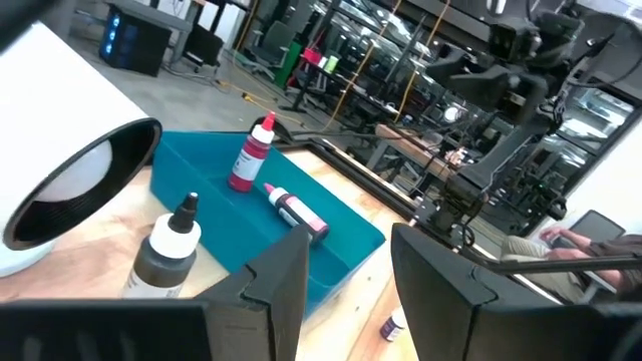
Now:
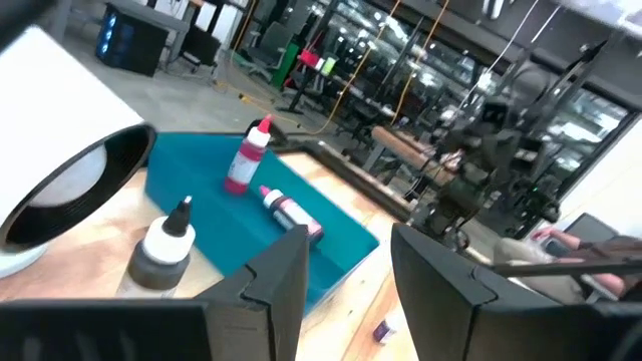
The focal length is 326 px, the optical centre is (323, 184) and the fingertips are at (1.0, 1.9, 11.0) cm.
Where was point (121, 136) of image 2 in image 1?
[127, 131]
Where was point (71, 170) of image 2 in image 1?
[78, 165]
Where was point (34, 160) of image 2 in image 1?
[41, 153]
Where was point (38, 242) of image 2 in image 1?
[44, 238]
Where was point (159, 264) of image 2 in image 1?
[166, 261]
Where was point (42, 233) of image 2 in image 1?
[49, 229]
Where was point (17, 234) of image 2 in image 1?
[23, 230]
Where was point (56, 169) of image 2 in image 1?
[63, 162]
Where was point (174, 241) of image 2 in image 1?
[180, 238]
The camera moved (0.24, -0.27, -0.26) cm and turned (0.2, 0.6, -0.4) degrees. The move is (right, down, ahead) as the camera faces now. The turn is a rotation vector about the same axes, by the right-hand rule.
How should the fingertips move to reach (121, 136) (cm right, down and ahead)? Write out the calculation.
Match in image 1: (127, 131)
Lens distortion: small
Without the rotation = (127, 131) rotated by (-0.2, -0.6, 0.4) degrees = (123, 130)
Shift in y = 130 - 136 = -6 px, too small to triangulate
Depth ≈ 22.6 cm
Right of the camera = (x - centre x) × depth / focal length = (121 - 323) × 22.6 / 326 = -14.0 cm
Down from the camera = (y - centre y) × depth / focal length = (136 - 184) × 22.6 / 326 = -3.3 cm
From the fingertips = (right, down, depth) - fingertips = (-14.0, -3.3, 22.6) - (1.0, 1.9, 11.0) = (-15.0, -5.2, 11.6) cm
Is that point where the fingertips would close? no
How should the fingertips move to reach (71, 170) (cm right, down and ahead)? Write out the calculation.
Match in image 1: (78, 165)
Lens distortion: small
Without the rotation = (78, 165) rotated by (-0.2, -0.6, 0.4) degrees = (73, 164)
Shift in y = 164 - 170 = -6 px, too small to triangulate
Depth ≈ 18.9 cm
Right of the camera ≈ -14.8 cm
Down from the camera ≈ -0.8 cm
From the fingertips = (right, down, depth) - fingertips = (-14.8, -0.8, 18.9) - (1.0, 1.9, 11.0) = (-15.8, -2.7, 7.9) cm
Is that point where the fingertips would close? no
